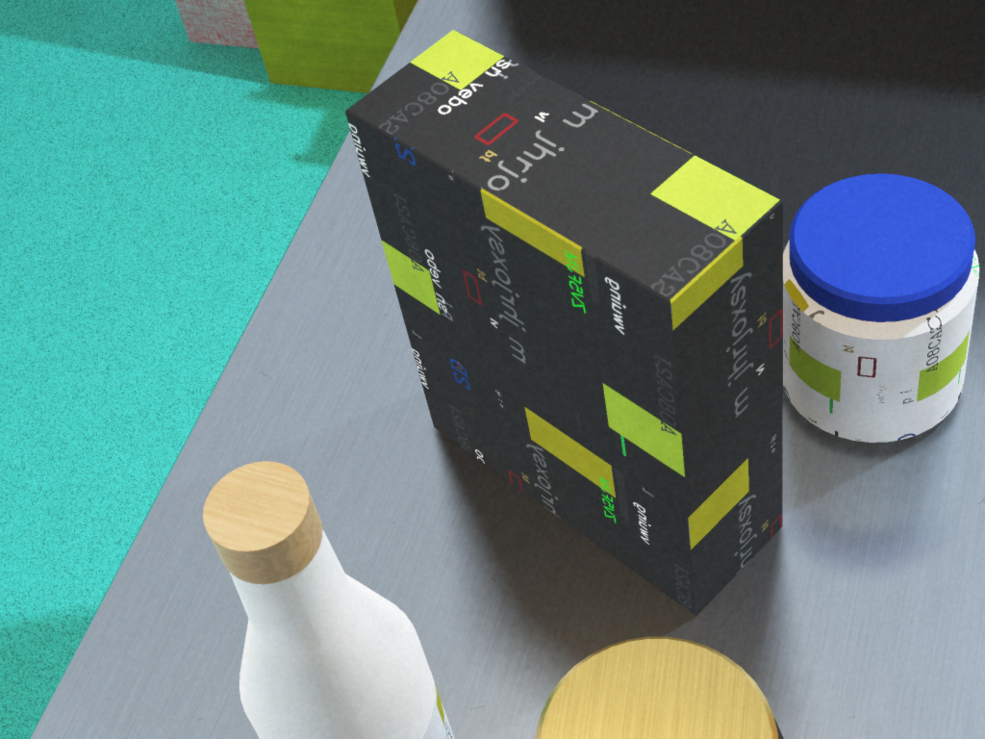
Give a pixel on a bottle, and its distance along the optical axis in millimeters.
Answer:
[315,623], 452 millimeters

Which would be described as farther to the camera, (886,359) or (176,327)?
(176,327)

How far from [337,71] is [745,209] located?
5.677ft

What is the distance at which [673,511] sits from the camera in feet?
1.962

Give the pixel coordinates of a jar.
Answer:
(877, 307)

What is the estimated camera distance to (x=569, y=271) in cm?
53.5

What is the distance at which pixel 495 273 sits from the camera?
57.8 centimetres

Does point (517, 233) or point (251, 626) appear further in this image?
point (517, 233)

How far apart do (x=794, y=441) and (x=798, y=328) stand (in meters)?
0.064

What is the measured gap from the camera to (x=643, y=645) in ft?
1.692

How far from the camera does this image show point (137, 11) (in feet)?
7.909

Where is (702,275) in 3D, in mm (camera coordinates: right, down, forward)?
(69, -31, 505)

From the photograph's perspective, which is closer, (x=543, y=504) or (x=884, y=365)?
(x=884, y=365)

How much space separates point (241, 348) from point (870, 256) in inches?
12.62

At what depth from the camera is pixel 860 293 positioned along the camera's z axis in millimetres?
623

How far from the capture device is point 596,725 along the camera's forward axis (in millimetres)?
500

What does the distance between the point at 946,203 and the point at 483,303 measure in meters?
0.203

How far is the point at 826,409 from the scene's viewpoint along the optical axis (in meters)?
0.680

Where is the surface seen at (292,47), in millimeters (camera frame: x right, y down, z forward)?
(-280, -451, 2173)
